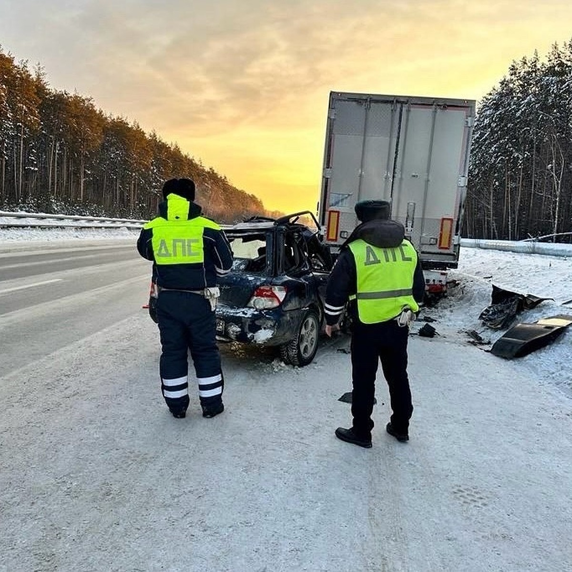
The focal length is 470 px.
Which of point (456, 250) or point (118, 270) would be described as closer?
point (456, 250)

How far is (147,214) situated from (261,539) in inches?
2803

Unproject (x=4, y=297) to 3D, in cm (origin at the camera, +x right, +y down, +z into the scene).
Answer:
(-479, 20, 801)

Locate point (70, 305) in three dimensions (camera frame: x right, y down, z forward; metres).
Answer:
(-3.56, 0.32, 7.76)

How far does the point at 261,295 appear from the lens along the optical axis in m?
4.96

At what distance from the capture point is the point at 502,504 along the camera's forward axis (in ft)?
9.21

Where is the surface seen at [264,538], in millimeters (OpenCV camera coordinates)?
(-107, 1275, 2377)

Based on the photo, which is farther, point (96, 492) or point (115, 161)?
point (115, 161)

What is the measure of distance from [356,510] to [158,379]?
2551mm

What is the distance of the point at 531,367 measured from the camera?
5.62 m

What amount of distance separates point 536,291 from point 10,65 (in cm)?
4662

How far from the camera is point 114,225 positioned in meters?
32.3

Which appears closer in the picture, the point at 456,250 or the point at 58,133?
the point at 456,250

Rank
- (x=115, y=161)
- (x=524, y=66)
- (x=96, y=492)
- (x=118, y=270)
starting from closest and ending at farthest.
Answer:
(x=96, y=492) → (x=118, y=270) → (x=524, y=66) → (x=115, y=161)

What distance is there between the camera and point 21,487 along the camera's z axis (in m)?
2.70

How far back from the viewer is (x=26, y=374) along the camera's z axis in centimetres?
446

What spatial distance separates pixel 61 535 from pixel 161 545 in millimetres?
503

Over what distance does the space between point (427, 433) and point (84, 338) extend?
421cm

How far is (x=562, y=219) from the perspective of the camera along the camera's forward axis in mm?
40562

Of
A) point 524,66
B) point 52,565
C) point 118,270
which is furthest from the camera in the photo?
point 524,66

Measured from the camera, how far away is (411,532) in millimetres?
2488

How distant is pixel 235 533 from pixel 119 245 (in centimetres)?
2205

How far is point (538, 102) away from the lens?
4206 centimetres
